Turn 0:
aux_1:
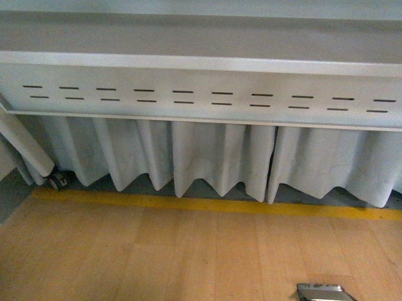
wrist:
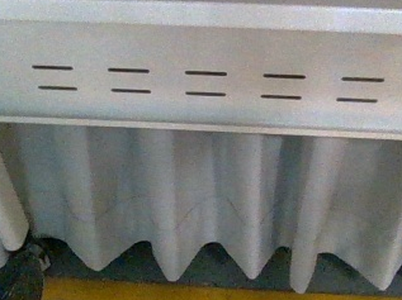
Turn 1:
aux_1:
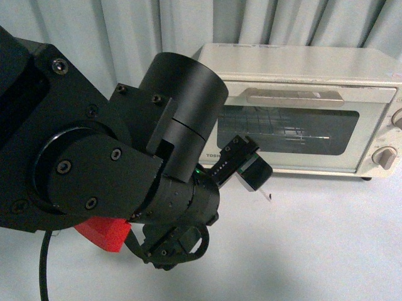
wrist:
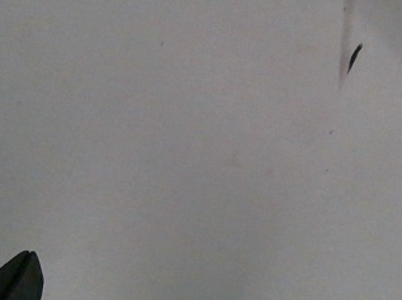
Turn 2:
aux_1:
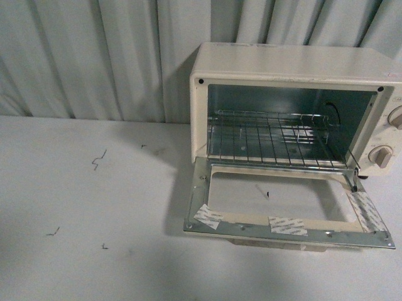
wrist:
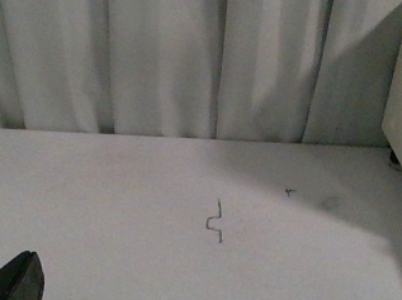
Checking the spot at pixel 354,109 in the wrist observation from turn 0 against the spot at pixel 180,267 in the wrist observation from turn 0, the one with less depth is the spot at pixel 354,109 in the wrist observation from turn 0.
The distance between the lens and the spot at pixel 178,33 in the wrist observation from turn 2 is 22.6 inches.
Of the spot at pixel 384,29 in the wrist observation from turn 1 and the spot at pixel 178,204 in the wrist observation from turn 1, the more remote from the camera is the spot at pixel 384,29 in the wrist observation from turn 1.
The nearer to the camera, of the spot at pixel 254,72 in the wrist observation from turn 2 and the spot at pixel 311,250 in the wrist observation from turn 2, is the spot at pixel 311,250 in the wrist observation from turn 2.
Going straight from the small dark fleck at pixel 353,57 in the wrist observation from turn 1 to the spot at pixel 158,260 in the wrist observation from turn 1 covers 4.7 inches.
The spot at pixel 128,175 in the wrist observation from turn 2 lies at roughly 23.5 inches from the camera.
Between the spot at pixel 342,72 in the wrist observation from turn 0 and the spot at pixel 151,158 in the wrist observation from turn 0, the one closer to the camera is the spot at pixel 342,72 in the wrist observation from turn 0.
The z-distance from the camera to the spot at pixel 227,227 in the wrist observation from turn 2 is 20.5 inches.
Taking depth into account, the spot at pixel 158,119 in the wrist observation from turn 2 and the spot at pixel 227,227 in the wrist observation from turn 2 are 7.3 inches apart.
